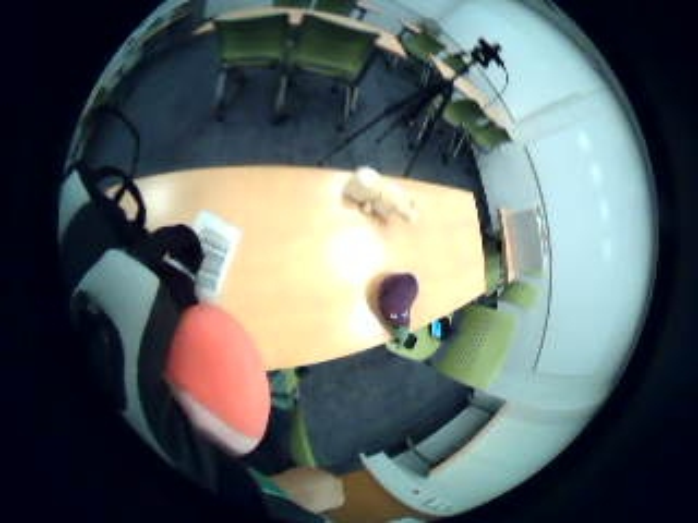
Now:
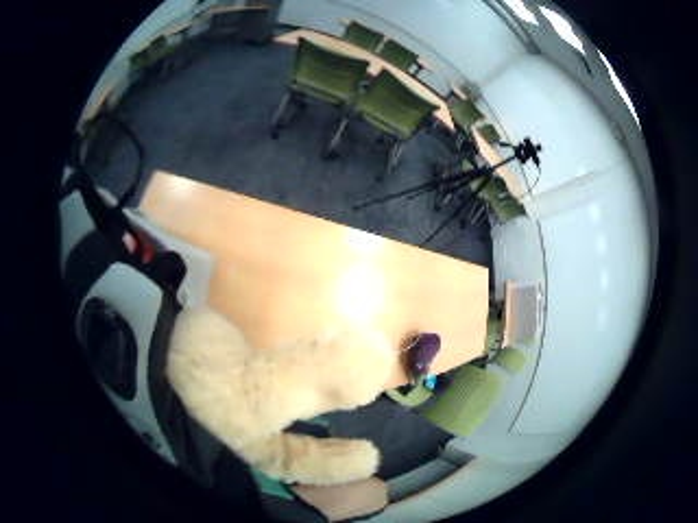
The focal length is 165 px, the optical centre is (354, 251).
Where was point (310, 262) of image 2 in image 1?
[226, 214]
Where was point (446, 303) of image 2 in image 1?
[422, 234]
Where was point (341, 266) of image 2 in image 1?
[261, 210]
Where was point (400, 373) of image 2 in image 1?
[379, 327]
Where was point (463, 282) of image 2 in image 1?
[442, 206]
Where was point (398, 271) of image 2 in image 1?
[340, 200]
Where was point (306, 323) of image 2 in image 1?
[236, 284]
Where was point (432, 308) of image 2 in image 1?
[403, 241]
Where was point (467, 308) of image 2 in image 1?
[455, 237]
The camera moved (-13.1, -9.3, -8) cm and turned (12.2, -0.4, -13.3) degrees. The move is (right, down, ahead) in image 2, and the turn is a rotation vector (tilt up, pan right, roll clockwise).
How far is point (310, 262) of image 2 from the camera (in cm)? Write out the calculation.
Same point in image 1: (226, 214)
Lens distortion: too large to triangulate
Depth ≈ 35.8 cm
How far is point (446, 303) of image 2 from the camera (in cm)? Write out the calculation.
Same point in image 1: (422, 234)
Lens distortion: too large to triangulate
Depth ≈ 50.8 cm
